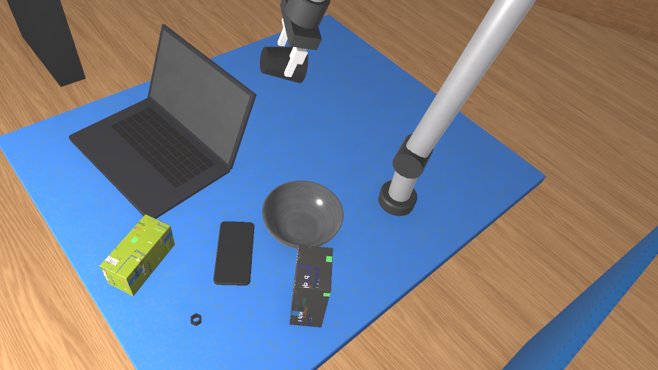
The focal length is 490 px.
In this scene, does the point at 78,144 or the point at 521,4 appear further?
the point at 78,144

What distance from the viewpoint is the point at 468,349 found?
164.4 centimetres

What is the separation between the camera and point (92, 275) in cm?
96.5

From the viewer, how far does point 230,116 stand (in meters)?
1.12

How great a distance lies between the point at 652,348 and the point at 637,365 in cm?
10.9

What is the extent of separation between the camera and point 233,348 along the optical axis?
0.91 metres

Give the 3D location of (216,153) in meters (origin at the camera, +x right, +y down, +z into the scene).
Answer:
(-0.274, -0.076, 1.181)

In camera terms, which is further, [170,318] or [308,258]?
[170,318]

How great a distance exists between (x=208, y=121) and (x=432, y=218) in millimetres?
585

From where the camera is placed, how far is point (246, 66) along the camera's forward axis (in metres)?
1.44

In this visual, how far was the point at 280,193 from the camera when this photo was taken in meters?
1.10

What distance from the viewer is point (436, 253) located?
1.10m

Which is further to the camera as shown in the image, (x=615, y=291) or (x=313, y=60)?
(x=313, y=60)

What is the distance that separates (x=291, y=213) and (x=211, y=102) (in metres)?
0.32

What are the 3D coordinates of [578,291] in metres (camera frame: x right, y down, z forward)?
(0.946, 0.405, 1.844)

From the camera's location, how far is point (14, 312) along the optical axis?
60.67 inches

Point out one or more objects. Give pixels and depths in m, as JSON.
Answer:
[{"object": "box", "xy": [138, 255], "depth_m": 0.926}, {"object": "laptop", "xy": [172, 130], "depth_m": 1.222}, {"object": "cup", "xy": [279, 64], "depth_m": 1.005}, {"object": "bowl", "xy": [302, 213], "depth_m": 1.117}]

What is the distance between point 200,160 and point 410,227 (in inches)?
20.71
